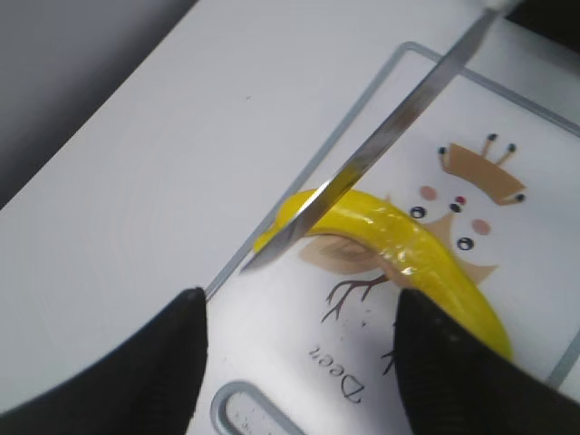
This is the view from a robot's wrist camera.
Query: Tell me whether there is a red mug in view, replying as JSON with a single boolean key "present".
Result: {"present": false}
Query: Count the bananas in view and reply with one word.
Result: One
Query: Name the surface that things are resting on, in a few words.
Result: a plain white tabletop
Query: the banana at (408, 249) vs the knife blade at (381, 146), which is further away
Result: knife blade
